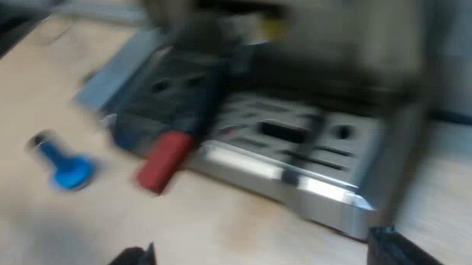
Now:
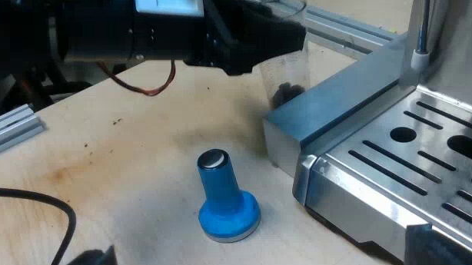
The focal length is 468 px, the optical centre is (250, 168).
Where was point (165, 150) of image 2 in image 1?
[20, 141]
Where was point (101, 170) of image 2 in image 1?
out of view
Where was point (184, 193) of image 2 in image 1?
[42, 168]
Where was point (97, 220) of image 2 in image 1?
out of view
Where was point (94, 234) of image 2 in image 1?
out of view
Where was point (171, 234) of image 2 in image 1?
[39, 197]
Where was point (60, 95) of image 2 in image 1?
out of view
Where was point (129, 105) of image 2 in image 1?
out of view
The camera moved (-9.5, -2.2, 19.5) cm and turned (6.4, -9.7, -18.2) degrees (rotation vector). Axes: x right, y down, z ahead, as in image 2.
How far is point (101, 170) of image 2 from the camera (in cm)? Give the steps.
Same point in image 1: out of view, so can't triangulate
Estimated depth ≈ 47.2 cm
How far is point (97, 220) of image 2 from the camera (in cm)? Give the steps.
Same point in image 1: out of view, so can't triangulate
Estimated depth ≈ 41.9 cm
